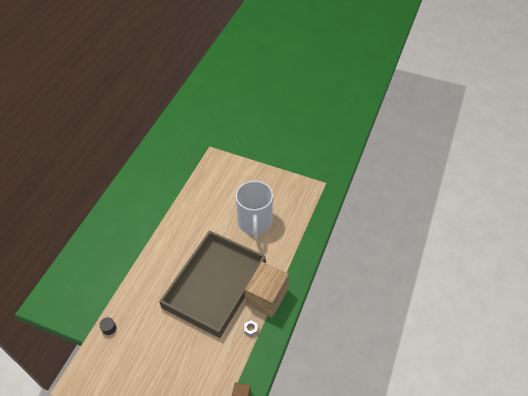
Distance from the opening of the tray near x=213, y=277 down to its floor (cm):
2.6
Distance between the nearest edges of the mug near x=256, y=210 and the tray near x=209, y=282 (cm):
2.5
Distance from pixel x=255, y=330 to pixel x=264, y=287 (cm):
8.8
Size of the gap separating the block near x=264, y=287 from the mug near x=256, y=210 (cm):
7.3
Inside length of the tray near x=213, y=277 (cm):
18.4
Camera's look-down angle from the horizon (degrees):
53
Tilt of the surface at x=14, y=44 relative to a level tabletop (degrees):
90
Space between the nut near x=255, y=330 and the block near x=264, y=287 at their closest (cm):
2.9
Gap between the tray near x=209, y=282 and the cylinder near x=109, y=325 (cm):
9.5
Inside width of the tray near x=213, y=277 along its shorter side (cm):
13.0
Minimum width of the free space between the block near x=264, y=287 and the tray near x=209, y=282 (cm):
1.0
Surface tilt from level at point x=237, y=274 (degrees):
0
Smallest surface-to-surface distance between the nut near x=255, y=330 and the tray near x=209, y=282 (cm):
3.1
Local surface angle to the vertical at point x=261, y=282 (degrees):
90
